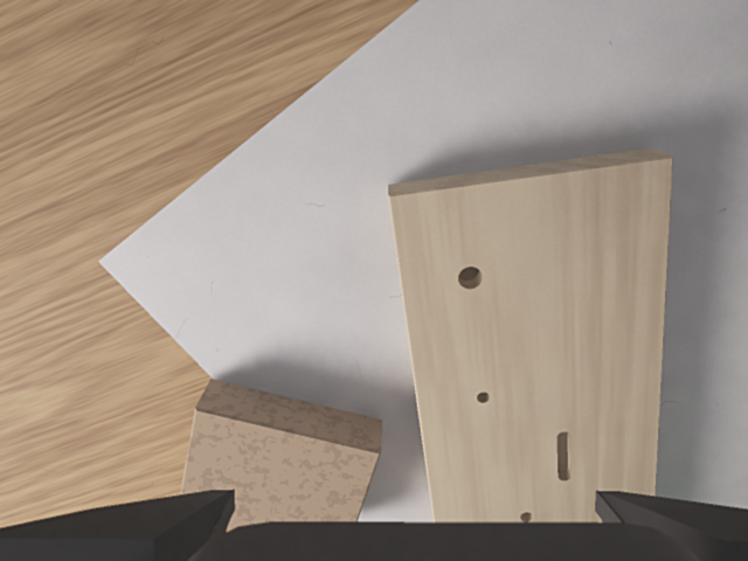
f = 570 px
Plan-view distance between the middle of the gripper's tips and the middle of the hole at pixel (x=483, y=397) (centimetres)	3.2
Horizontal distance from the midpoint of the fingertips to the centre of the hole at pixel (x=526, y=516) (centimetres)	8.6
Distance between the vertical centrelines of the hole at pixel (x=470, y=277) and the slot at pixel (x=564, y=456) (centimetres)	8.1
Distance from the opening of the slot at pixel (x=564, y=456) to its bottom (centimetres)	0.5
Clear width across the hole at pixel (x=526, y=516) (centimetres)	0.5
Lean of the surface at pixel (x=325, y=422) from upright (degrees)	0
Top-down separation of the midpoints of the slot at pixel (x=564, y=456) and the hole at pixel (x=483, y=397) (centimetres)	4.0
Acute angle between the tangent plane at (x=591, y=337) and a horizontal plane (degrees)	0
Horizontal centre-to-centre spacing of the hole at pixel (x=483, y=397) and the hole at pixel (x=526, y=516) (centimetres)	5.8
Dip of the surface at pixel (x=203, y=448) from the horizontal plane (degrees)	0
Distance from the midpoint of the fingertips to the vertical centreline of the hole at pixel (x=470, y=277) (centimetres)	3.4
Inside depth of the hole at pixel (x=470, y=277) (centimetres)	0.8
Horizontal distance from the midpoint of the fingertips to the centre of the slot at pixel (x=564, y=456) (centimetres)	7.2
